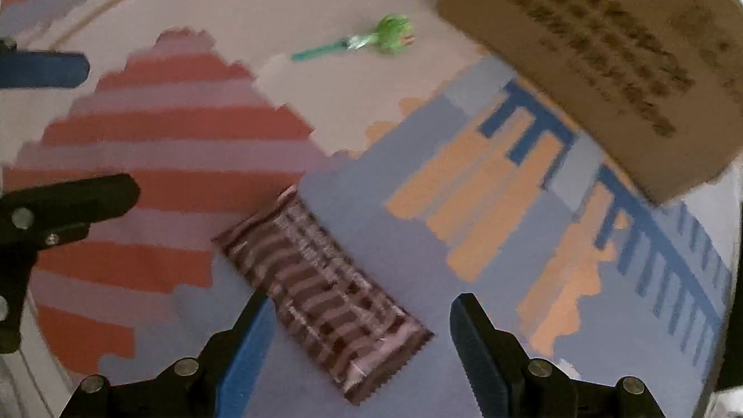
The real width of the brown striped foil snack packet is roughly 4.0 cm.
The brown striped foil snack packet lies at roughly 13.8 cm from the camera.
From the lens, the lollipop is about 19.2 cm away.
